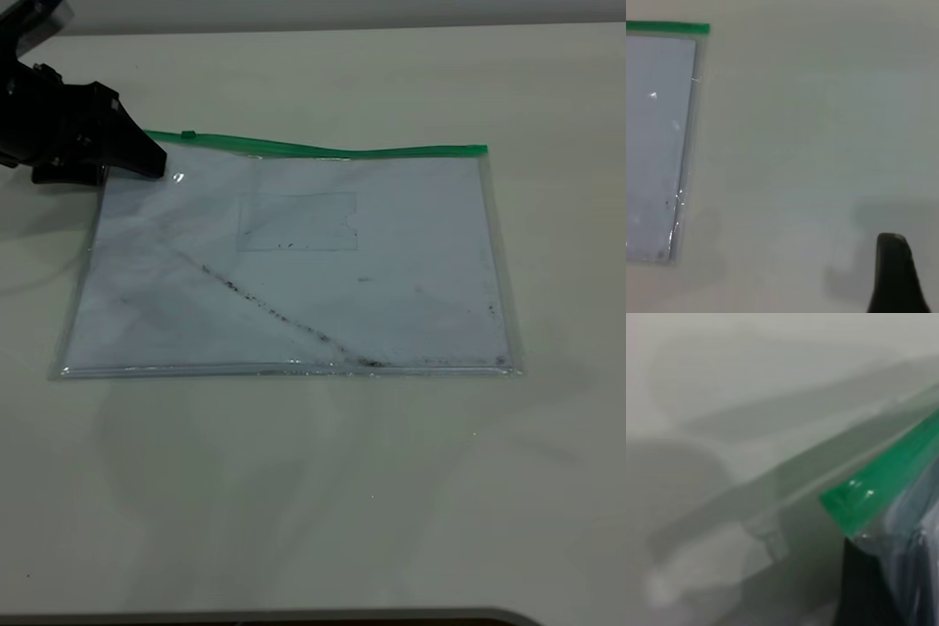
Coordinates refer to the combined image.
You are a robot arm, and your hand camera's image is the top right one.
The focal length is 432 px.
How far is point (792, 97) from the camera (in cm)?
43.2
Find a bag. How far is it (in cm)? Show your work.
Position in the image: (639, 143)
Opposite edges: (639, 261), (649, 21)
Size in the image = √((649 − 639)² + (261 − 21)²) = 240 px
Physical size ≈ 24.0 cm
Depth = focal length × physical size / size in the image = 432 × 24.0 / 240 = 43.2 cm
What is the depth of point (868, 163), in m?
0.416
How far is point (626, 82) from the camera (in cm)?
43.9
